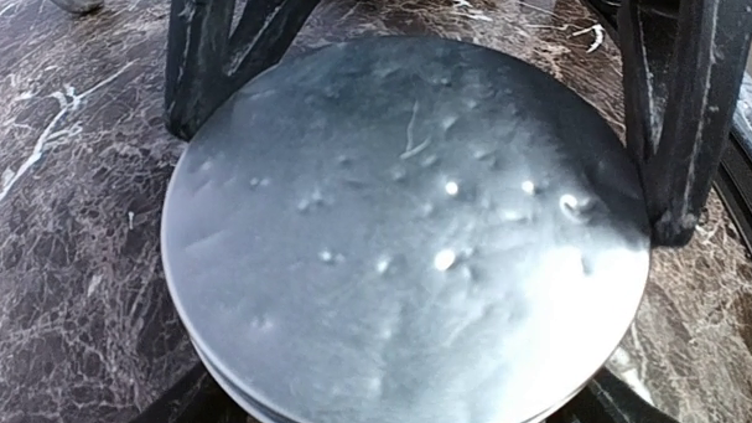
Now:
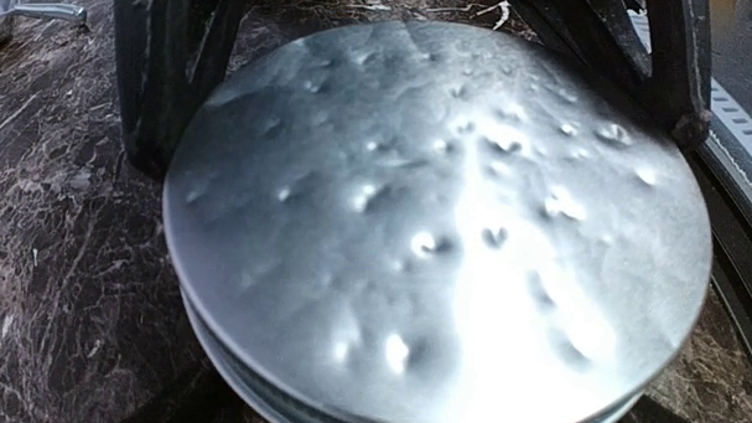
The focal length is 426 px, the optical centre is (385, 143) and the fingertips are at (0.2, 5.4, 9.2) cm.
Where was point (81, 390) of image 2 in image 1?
[174, 357]
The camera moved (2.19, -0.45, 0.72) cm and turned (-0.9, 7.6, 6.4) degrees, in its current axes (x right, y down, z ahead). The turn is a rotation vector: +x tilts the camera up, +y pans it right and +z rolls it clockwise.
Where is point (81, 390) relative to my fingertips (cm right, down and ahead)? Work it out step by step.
Same point in image 1: (174, 357)
Lens distortion: too large to triangulate
Depth ~ 8.7 cm
Right of the camera ~ -8.9 cm
Down from the camera ~ 7.2 cm
From the fingertips = (right, down, depth) - fingertips = (-8.9, 7.2, 8.7) - (0.2, 5.4, 9.2) = (-9.1, 1.8, -0.5) cm
Is that point where the fingertips would close? no
